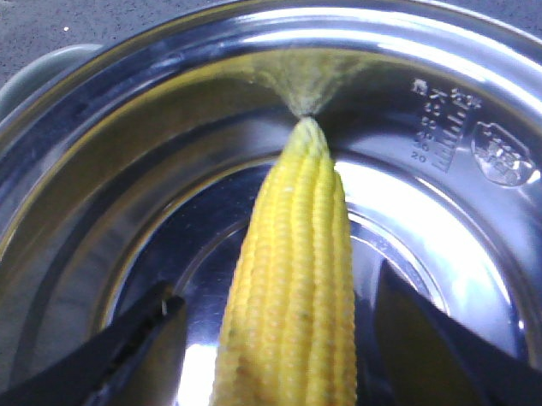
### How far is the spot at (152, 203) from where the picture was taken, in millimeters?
The depth is 215 millimeters.

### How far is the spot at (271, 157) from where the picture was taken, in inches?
Estimated at 9.0 inches.

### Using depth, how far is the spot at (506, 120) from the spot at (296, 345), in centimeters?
11.0 centimeters or so.

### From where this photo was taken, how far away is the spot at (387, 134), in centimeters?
20.3 centimeters or so.

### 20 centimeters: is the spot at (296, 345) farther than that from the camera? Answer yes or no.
no

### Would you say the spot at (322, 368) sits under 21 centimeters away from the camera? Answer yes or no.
yes

